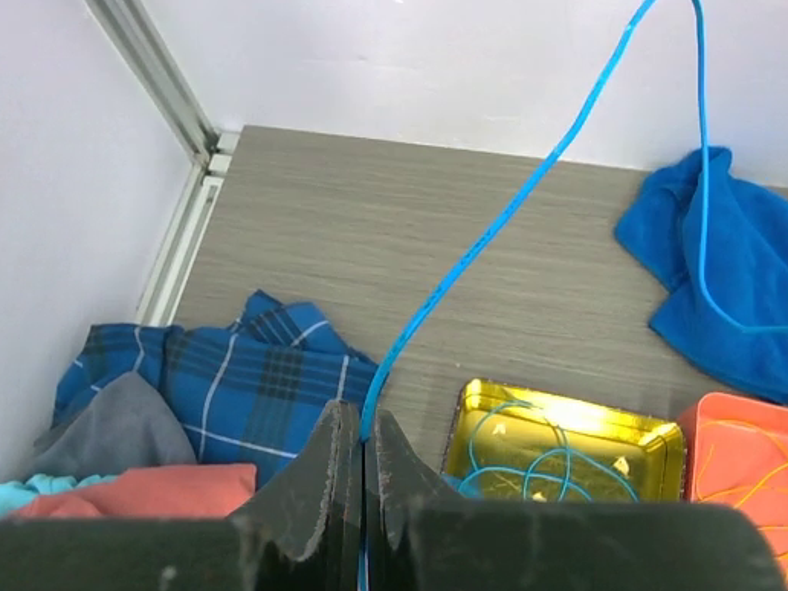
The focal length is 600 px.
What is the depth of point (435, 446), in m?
0.513
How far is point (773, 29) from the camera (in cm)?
41.0
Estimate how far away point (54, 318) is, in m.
0.529
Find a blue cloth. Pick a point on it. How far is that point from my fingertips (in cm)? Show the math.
Where the fingertips would meet: at (361, 415), depth ≈ 14.9 cm
Blue cloth: at (741, 264), depth ≈ 47.5 cm
Forward = object depth - fingertip depth = 47.5 - 14.9 = 32.6 cm
Right of the fingertips ≈ 29.6 cm
Down from the fingertips ≈ -8.0 cm
Total distance = sqrt(forward^2 + right^2 + down^2) = sqrt(32.6^2 + 29.6^2 + (-8.0)^2) = 44.8 cm
